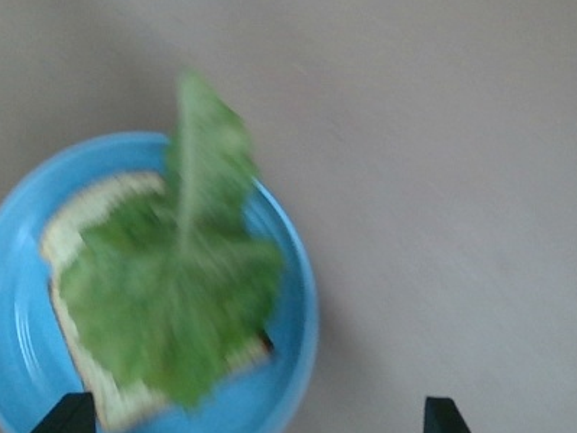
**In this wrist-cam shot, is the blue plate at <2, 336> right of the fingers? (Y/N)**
N

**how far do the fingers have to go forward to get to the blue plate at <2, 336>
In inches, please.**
The blue plate at <2, 336>: 6.1 inches.

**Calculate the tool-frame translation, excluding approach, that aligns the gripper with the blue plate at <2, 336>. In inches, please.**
It's 6.3 inches to the left and 1.3 inches down.

